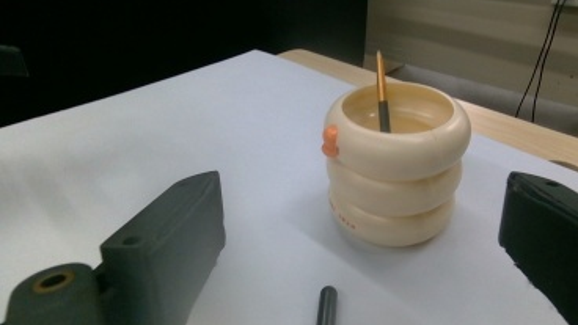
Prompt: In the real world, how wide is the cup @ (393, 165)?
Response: 9.2 cm

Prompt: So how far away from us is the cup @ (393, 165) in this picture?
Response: 20.9 cm

